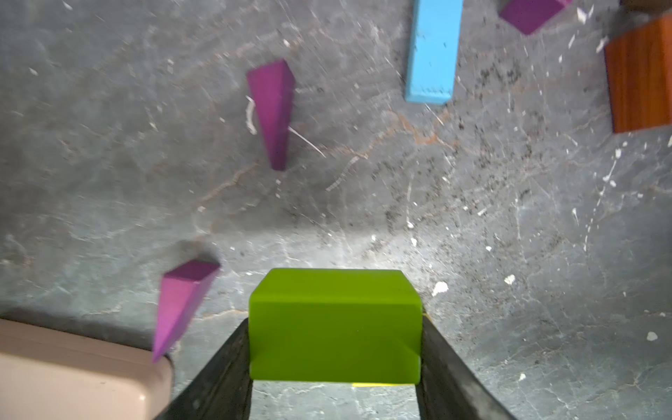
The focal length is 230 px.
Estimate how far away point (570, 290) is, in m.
0.173
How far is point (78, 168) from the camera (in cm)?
17.9
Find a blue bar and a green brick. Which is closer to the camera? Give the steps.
Blue bar: at (437, 15), depth ≈ 15.1 cm
Green brick: at (337, 322), depth ≈ 7.9 cm
Compare the depths: 7.9 < 15.1
Closer: green brick
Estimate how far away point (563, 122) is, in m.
0.167
